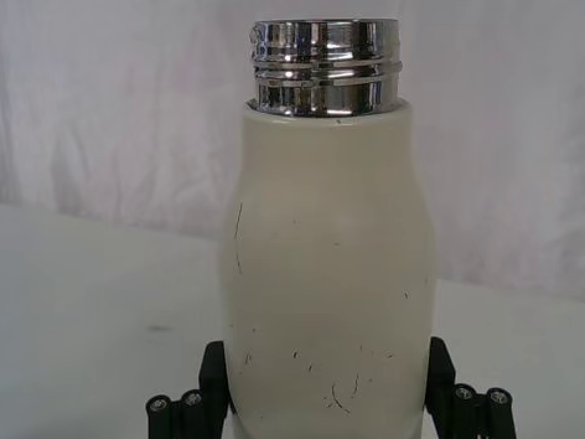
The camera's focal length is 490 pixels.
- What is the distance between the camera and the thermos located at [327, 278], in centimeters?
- Approximately 12.8 centimeters.
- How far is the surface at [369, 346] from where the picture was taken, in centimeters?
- I'd estimate 13.7 centimeters.
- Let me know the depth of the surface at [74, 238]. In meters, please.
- The depth is 0.554 meters.
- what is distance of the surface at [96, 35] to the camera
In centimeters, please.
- 58.4 centimeters, roughly.
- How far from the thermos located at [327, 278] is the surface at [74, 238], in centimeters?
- They're about 49.6 centimeters apart.
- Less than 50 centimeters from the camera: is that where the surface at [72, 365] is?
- Yep.
